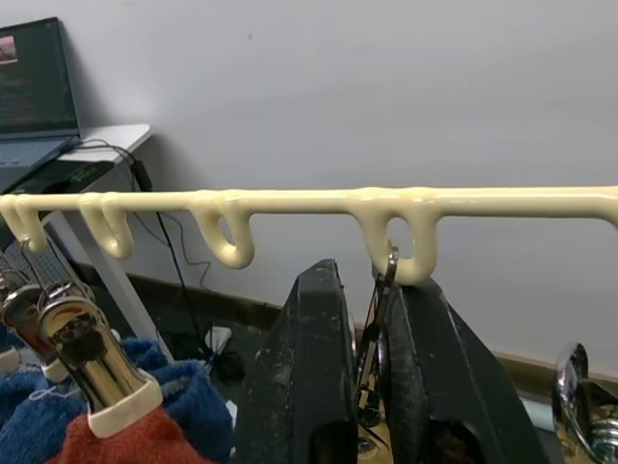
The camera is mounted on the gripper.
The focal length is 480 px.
### Estimate the distance between the camera and point column 515, row 405. Give it in m.
Roughly 0.064 metres

### Is the silver clip at column 374, row 335 less than 0.05 metres out from the lens? Write 1 for yes and 0 for no.
0

### Estimate the distance between the camera and the laptop at column 10, row 85. Give it in m.
Roughly 1.047 metres

### Is point column 1, row 60 nearer to the camera than point column 538, row 11, or the other way round?
Point column 538, row 11

### At what distance from the camera does point column 225, row 345 appear in m?
Roughly 1.205 metres

### Compute the depth of point column 125, row 305 in camera coordinates. Give it in m.
Roughly 1.091 metres

### Quick one: point column 260, row 199 or point column 213, row 335, which is farther out from the camera?
Point column 213, row 335

### Say how far the silver clip at column 374, row 335 is from point column 225, row 345. Give it in m.
Roughly 1.167 metres

